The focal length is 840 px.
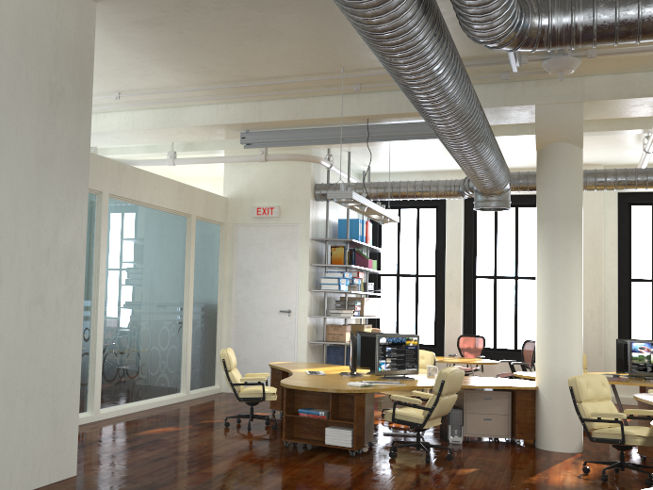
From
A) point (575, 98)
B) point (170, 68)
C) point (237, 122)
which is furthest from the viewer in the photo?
point (237, 122)

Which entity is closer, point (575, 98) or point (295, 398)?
point (295, 398)

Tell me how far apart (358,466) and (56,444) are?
323 cm

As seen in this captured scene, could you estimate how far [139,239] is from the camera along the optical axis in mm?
11980

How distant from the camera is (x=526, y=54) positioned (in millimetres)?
9698

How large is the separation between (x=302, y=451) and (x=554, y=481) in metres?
2.54

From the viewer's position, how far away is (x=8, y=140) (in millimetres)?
6345

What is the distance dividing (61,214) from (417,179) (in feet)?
38.7

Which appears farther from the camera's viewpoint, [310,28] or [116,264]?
[116,264]

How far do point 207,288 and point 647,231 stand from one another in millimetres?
14392

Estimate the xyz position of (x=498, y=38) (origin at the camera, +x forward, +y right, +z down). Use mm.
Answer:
(5660, 1071, -1322)

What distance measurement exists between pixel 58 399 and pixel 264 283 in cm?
795

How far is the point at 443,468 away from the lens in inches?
357

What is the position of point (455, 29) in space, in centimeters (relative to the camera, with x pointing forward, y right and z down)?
(879, 126, -216)

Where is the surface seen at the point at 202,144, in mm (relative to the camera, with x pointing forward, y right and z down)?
(14785, -2197, -1793)

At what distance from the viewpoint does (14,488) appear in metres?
6.46

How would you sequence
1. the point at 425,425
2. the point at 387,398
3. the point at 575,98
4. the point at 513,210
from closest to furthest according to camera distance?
the point at 425,425
the point at 575,98
the point at 387,398
the point at 513,210

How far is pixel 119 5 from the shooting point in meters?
7.77

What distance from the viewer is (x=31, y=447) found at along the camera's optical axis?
21.9ft

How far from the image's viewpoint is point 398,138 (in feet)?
38.3

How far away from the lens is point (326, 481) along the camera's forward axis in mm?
8006

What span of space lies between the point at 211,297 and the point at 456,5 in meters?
10.1

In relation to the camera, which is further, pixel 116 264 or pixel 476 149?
pixel 116 264
